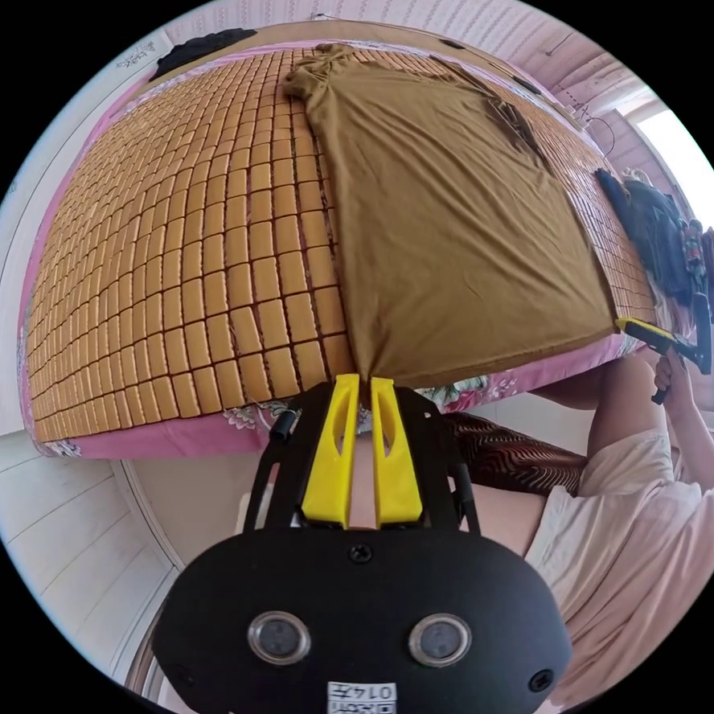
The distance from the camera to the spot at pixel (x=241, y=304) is 172 millimetres.
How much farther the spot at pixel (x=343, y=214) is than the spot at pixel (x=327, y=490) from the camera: 117 millimetres.
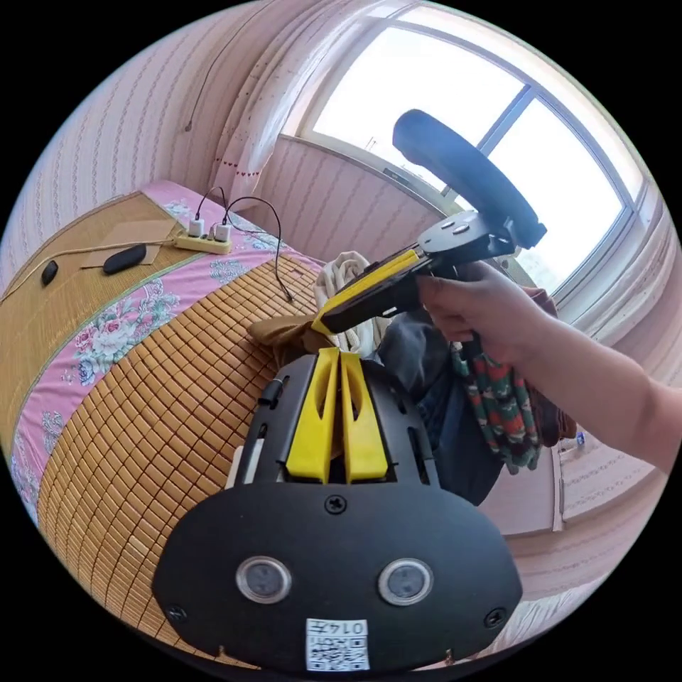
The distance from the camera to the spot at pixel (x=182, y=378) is 289 millimetres.
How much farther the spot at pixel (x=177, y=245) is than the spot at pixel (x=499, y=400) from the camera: 184 millimetres.
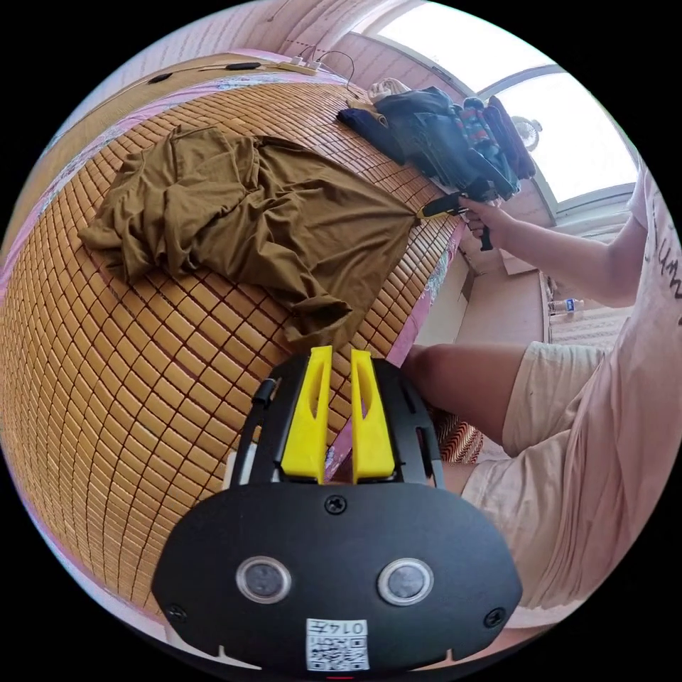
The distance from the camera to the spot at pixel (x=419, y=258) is 379 millimetres.
